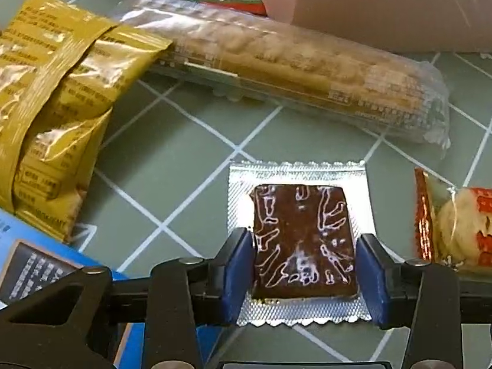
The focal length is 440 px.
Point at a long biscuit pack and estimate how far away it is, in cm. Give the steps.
Position in the image: (289, 59)
Endpoints: (276, 104), (297, 27)
Apparent size = √((297 - 276)² + (104 - 27)²) = 80 px
True size ≈ 3.8 cm
Depth = focal length · true size / apparent size = 440 · 3.8 / 80 = 20.9 cm
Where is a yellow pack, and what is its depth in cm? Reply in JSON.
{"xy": [47, 101], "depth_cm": 15.2}
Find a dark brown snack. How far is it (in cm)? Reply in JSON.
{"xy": [300, 242], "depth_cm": 15.6}
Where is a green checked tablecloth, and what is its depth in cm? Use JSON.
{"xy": [182, 154], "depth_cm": 18.7}
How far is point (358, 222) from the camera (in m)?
0.181
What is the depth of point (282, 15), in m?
0.225
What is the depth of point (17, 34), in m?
0.166
